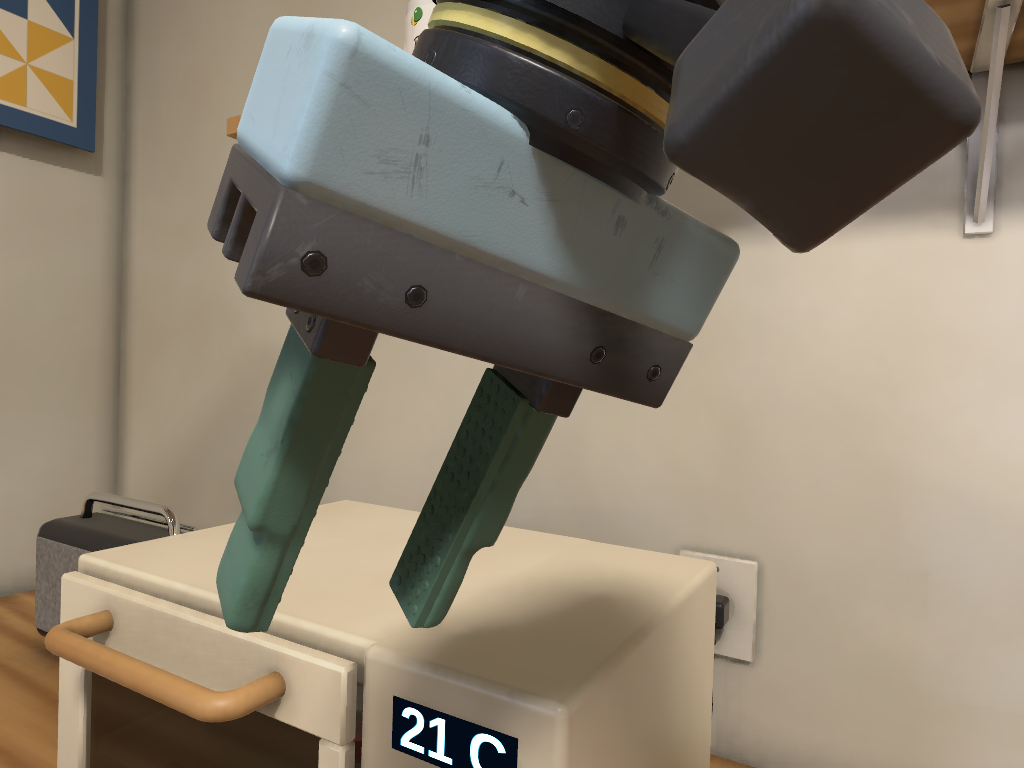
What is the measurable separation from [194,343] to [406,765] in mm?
855

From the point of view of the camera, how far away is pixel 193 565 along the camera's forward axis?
0.461m

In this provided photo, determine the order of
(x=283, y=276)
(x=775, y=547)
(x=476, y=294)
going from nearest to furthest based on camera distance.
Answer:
(x=283, y=276)
(x=476, y=294)
(x=775, y=547)

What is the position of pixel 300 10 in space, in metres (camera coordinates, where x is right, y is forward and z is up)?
(-0.286, 0.905, 0.505)

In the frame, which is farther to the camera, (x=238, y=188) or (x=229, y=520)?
(x=229, y=520)

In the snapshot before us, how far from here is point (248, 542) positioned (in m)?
0.157

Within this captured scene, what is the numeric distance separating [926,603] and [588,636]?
0.351 meters

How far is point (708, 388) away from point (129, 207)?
3.244 ft

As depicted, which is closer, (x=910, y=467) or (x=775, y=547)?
(x=910, y=467)

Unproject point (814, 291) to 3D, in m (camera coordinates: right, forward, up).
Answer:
(0.265, 0.585, 0.081)

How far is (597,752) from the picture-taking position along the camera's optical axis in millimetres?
312

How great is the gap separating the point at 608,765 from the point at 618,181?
0.297m

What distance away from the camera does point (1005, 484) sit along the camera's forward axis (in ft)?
1.696

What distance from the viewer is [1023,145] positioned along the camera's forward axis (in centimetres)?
51.2

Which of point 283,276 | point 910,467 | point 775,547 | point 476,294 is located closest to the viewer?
point 283,276

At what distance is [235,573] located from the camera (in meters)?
0.158

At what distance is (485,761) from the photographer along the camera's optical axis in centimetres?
29.9

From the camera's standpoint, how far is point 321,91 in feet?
0.345

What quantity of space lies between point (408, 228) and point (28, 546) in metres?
1.167

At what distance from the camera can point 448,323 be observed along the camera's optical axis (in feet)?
0.444

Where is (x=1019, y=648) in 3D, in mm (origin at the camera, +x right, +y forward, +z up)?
(389, 512, -203)

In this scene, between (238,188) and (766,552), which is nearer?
(238,188)
